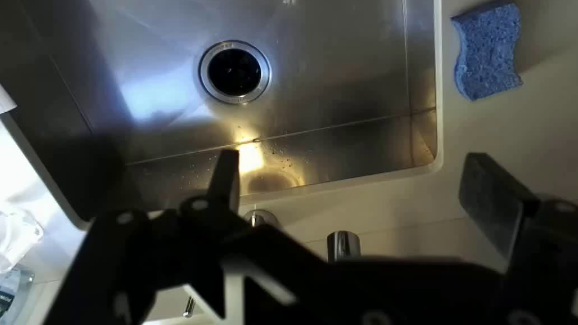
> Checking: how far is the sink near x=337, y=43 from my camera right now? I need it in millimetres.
668mm
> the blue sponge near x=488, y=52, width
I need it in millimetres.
62mm
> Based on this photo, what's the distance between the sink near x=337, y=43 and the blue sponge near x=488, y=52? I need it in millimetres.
246mm
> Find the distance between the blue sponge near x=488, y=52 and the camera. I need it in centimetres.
47.4cm
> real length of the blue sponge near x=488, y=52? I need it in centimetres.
11.1cm
